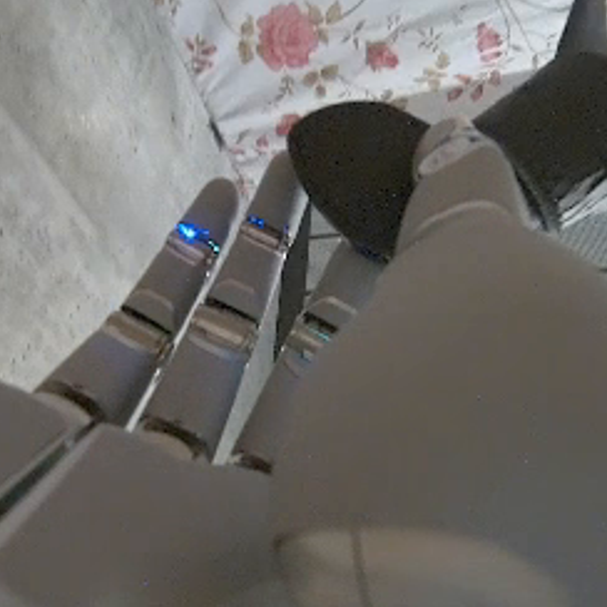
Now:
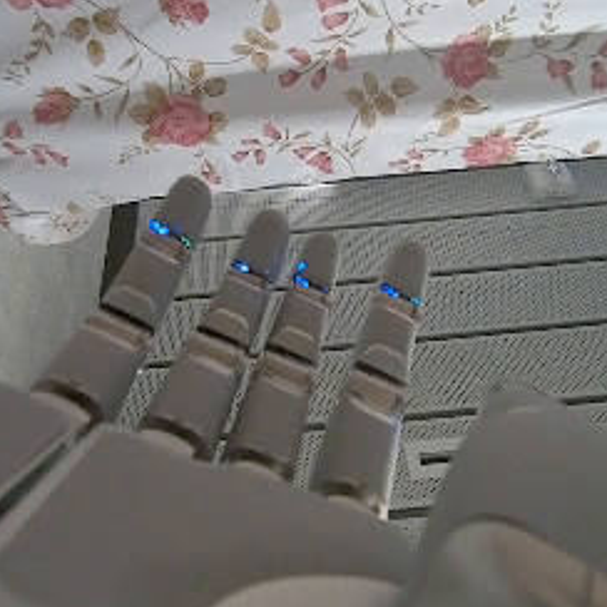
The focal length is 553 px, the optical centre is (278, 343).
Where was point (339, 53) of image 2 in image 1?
[494, 74]
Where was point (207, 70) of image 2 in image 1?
[394, 93]
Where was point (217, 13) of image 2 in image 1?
[405, 61]
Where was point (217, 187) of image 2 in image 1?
hidden
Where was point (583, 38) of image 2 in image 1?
out of view
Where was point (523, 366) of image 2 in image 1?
out of view
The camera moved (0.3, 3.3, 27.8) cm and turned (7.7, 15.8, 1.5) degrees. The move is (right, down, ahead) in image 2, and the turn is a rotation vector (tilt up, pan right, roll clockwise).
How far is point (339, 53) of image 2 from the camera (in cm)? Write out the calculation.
Same point in image 1: (494, 74)
Lens distortion: small, but non-square pixels can throw off triangulation
Depth ≈ 53.4 cm
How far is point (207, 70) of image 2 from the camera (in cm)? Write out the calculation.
Same point in image 1: (394, 93)
Lens distortion: small, but non-square pixels can throw off triangulation
Depth ≈ 53.6 cm
